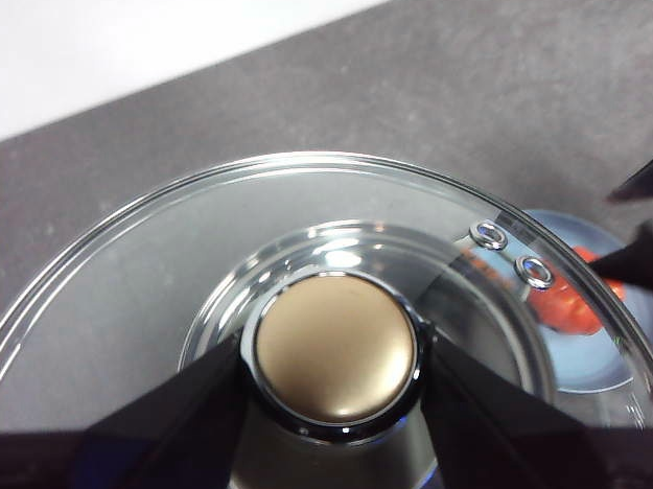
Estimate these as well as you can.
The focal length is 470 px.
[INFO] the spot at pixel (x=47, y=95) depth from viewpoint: 65.4 cm
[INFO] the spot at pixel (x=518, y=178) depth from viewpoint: 59.8 cm
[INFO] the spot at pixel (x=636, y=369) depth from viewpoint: 15.3 cm
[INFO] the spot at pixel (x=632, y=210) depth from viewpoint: 55.7 cm
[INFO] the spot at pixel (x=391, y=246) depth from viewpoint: 18.5 cm
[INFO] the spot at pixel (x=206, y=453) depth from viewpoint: 9.4 cm
